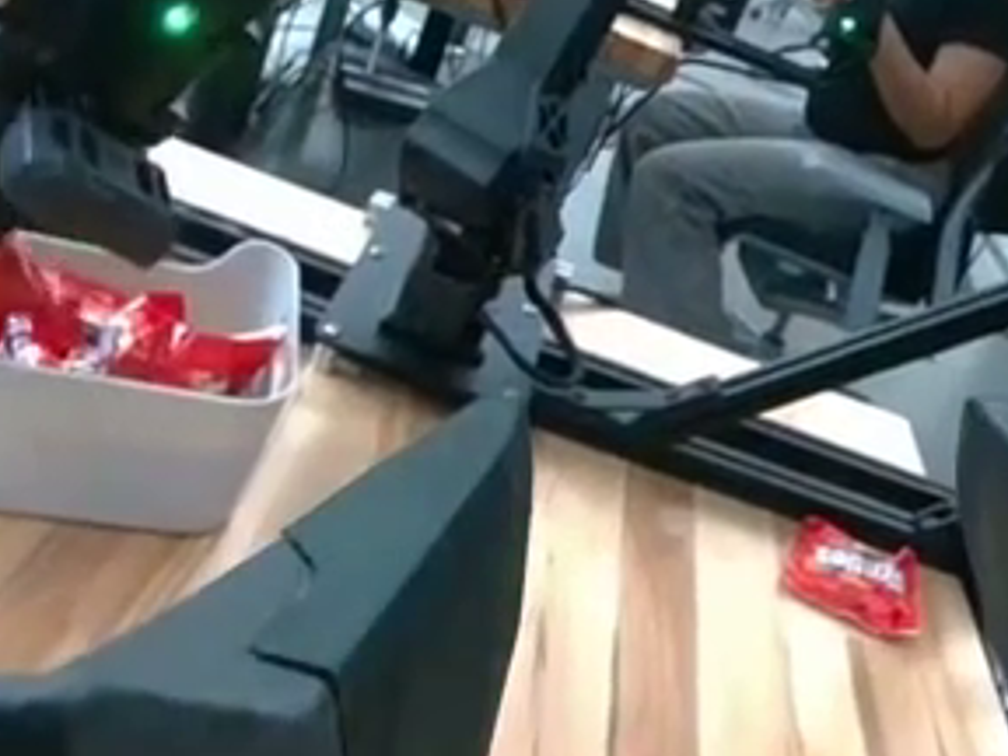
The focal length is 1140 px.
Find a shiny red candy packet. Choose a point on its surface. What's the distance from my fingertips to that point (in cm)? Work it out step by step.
Where the fingertips would meet: pixel (759, 456), depth ≈ 11.0 cm
Shiny red candy packet: pixel (845, 579), depth ≈ 65.0 cm
Forward = object depth − fingertip depth = 65.0 − 11.0 = 54.0 cm
Right of the fingertips ≈ 9.9 cm
Down from the fingertips ≈ 16.5 cm
Distance = √(forward² + right² + down²) = √(54.0² + 9.9² + 16.5²) = 57.3 cm
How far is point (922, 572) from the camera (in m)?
0.706
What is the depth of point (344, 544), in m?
0.072
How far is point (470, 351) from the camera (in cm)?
67.3
